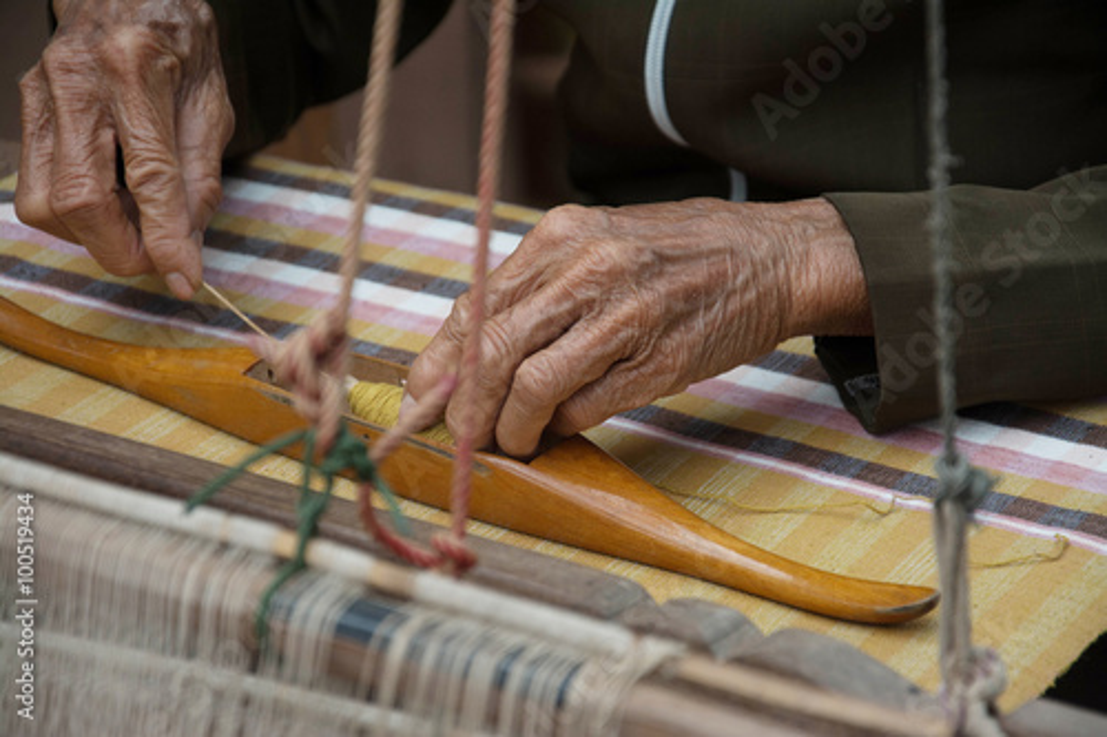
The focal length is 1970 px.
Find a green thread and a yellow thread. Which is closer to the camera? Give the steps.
Green thread: at (308, 499), depth ≈ 51.3 cm
Yellow thread: at (820, 507), depth ≈ 69.5 cm
Compare the depths: 51.3 < 69.5
Answer: green thread
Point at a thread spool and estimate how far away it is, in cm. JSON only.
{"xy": [388, 408], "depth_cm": 72.0}
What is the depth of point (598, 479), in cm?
69.0
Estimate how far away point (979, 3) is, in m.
0.824
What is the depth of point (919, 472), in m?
0.712
